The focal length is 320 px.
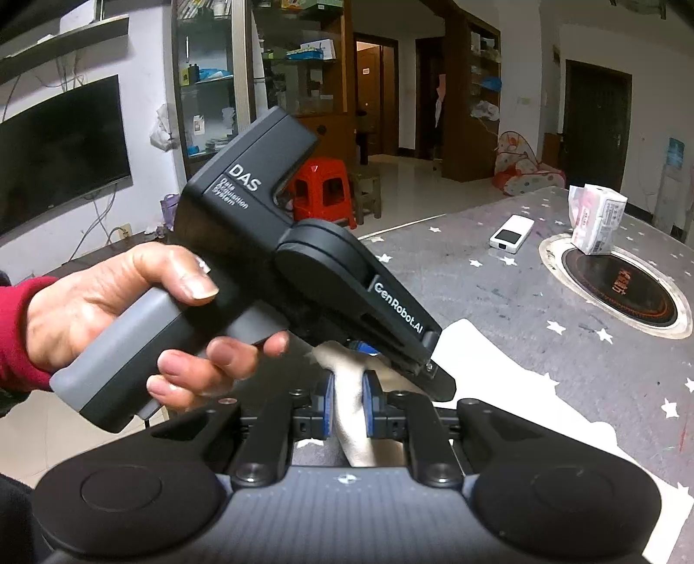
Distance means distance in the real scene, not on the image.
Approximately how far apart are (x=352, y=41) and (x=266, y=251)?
273.9cm

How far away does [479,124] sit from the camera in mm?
3332

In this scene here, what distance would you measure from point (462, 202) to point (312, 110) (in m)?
1.61

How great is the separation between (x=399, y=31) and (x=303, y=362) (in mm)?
5457

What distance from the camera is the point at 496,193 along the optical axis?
3170mm

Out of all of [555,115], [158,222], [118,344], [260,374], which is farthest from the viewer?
[555,115]

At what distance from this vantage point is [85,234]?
1474 millimetres

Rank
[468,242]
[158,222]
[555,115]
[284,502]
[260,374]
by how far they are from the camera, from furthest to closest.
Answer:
[555,115]
[158,222]
[468,242]
[260,374]
[284,502]

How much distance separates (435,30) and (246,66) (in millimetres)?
3928

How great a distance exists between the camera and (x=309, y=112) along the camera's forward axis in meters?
2.04

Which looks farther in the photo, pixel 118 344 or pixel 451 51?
pixel 451 51

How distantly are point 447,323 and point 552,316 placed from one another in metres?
0.13

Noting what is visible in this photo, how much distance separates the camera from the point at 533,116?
3.08 m

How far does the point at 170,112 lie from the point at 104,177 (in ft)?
1.81

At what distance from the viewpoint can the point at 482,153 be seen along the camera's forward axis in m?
3.53

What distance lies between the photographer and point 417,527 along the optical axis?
0.138 ft

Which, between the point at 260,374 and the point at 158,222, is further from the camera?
the point at 158,222

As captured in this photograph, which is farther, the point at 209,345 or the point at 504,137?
the point at 504,137

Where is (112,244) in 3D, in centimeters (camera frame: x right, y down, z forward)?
(-146.3, -34.9, 160.4)

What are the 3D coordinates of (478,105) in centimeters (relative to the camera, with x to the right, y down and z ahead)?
(163.5, -242.3, 321.6)

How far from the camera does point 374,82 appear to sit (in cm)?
411.1

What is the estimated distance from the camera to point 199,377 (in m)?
0.13

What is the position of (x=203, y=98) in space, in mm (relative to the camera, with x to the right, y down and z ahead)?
(-711, -1001, 1251)
